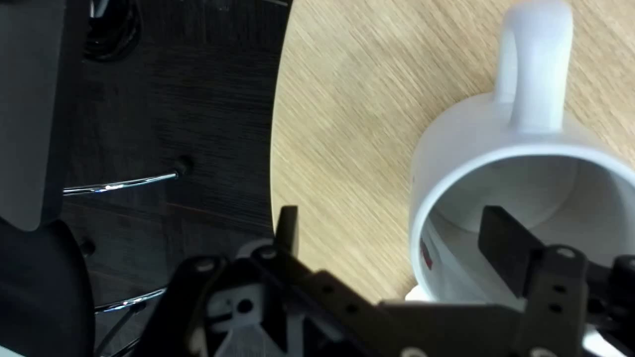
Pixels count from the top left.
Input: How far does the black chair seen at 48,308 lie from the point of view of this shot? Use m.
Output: About 0.958 metres
